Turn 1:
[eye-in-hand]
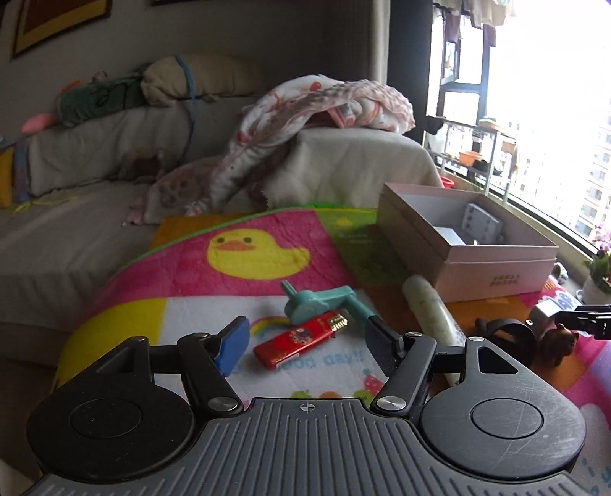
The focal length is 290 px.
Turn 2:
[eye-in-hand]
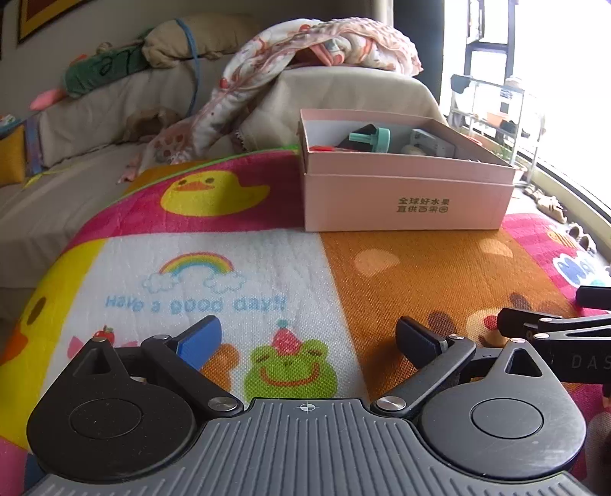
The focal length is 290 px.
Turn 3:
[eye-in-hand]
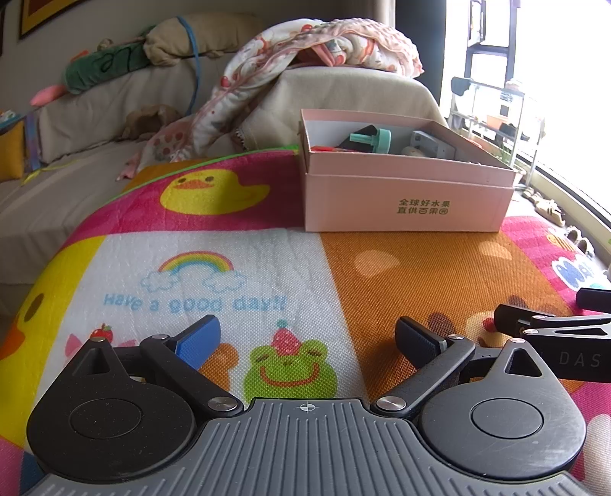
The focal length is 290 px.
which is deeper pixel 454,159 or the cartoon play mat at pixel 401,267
Pixel 454,159

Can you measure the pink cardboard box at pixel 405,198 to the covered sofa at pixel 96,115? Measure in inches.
Approx. 46.9 inches

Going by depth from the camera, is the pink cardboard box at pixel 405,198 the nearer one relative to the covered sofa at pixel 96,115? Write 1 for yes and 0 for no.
1

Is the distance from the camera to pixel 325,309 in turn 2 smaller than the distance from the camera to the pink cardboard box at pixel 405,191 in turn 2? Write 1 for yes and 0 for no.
1

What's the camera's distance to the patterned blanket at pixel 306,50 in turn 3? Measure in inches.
Approx. 15.2 inches

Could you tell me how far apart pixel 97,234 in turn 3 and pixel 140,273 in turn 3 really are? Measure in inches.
Approx. 3.7 inches

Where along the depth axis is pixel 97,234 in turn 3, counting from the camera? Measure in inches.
Approx. 8.6 inches

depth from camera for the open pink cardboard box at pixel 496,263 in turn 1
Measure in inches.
Approx. 9.8 inches

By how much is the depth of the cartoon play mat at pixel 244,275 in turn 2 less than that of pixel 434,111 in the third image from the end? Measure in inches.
101.5 inches

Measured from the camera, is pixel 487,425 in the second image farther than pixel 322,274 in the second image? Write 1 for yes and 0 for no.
0

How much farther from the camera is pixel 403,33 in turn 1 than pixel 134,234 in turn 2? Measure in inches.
22.8 inches

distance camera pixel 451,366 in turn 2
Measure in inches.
Approx. 2.9 inches

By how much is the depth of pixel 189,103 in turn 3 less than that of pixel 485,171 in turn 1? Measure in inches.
38.2 inches

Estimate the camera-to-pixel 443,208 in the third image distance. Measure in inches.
Approx. 8.7 inches

